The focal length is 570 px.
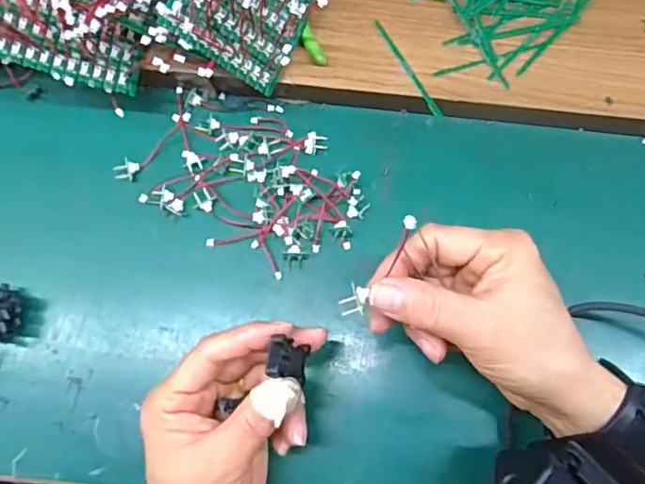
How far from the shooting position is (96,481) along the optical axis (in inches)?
14.34

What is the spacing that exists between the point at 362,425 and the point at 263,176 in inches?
6.74

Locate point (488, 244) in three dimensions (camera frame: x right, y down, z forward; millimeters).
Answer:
(79, 1, 266)

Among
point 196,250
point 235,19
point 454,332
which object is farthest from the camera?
point 196,250

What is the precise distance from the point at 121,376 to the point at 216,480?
117 mm

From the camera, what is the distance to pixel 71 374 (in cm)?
38.0

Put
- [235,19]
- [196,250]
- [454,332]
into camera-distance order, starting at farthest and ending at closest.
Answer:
[196,250]
[235,19]
[454,332]

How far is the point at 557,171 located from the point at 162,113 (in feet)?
0.918

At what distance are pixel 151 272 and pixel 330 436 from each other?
0.503ft

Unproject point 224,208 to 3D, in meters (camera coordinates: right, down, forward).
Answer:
(-0.064, -0.024, 0.392)

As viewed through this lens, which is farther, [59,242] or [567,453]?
[59,242]

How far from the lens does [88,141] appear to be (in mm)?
415

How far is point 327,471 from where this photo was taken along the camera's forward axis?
354mm

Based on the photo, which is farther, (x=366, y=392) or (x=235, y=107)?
(x=235, y=107)

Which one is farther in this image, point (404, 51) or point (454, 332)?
point (404, 51)

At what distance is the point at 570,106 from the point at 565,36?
0.054 metres

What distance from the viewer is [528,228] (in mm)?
370

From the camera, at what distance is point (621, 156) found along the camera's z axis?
37.3 cm

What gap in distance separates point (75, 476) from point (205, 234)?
0.155m

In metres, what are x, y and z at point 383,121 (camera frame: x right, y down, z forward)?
(0.044, -0.086, 0.399)

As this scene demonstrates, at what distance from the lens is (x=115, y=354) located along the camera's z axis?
0.381 metres

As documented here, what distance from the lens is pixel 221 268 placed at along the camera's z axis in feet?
1.266

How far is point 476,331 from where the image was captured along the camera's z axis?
0.256 meters
